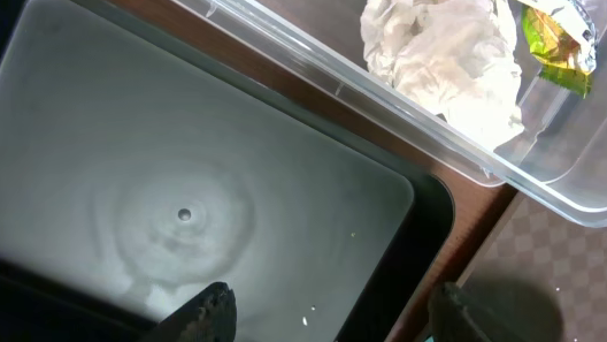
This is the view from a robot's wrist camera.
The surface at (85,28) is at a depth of 21 centimeters.
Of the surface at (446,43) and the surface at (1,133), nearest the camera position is the surface at (446,43).
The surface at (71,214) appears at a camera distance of 23 centimeters.
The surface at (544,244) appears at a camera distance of 24 centimeters.
